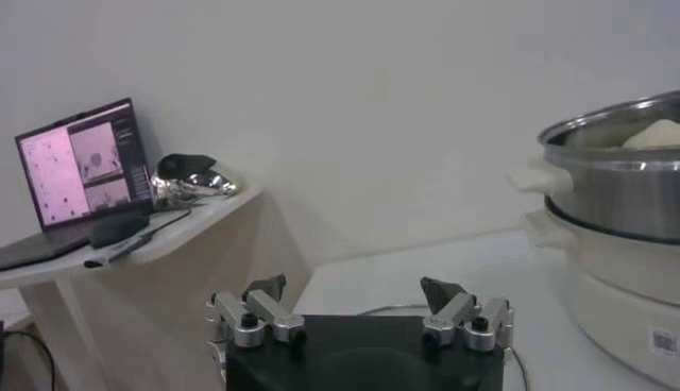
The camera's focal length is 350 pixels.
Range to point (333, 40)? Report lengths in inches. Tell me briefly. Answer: The estimated depth of point (333, 40) from the camera is 26.5 in.
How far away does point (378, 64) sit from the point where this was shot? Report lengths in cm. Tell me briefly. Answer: In this image, the depth of point (378, 64) is roughly 66.8 cm.
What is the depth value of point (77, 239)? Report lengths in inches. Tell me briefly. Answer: Seen from the camera, point (77, 239) lies at a depth of 24.0 in.
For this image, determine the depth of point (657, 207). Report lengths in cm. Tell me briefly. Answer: In camera coordinates, point (657, 207) has a depth of 25.0 cm.
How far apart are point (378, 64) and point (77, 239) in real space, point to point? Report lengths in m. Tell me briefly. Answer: The distance from point (378, 64) to point (77, 239) is 0.633 m.
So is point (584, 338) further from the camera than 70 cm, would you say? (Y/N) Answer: N
